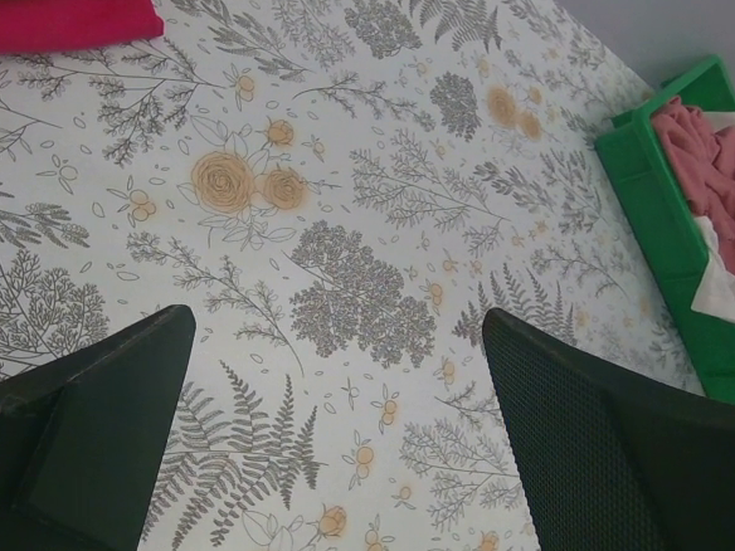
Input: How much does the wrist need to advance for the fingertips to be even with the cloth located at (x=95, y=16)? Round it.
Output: About 0.18 metres, forward only.
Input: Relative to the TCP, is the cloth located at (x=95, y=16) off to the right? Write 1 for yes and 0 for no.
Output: 0
